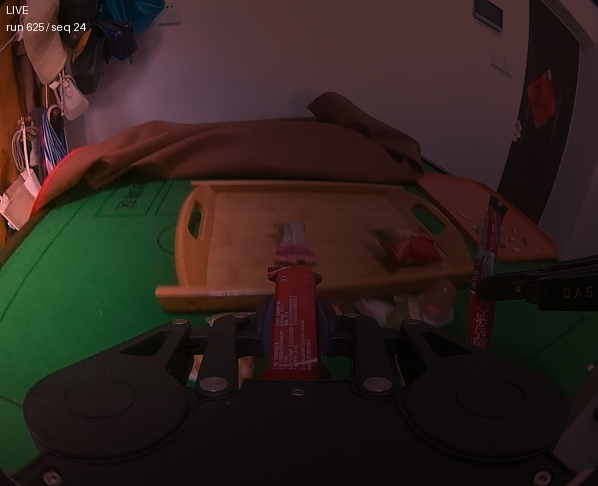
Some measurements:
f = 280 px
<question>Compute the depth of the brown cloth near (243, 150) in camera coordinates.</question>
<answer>About 51 cm.</answer>
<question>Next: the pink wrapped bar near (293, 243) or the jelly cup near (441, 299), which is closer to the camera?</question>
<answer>It's the jelly cup.</answer>
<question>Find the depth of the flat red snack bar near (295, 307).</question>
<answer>Roughly 14 cm.</answer>
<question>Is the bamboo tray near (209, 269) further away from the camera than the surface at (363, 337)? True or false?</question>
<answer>True</answer>
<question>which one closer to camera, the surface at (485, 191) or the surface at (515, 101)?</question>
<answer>That's the surface at (485, 191).</answer>
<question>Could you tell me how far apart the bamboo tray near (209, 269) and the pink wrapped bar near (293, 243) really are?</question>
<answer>It comes to 9 cm.</answer>
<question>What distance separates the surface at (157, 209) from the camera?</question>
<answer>40 cm.</answer>
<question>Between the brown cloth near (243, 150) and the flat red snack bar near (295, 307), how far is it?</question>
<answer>~43 cm</answer>
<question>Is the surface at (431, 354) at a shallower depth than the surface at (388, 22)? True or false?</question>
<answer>True</answer>
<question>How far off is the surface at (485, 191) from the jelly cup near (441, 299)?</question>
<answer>About 57 cm.</answer>
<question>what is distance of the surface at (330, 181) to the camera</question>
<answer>That's 55 cm.</answer>
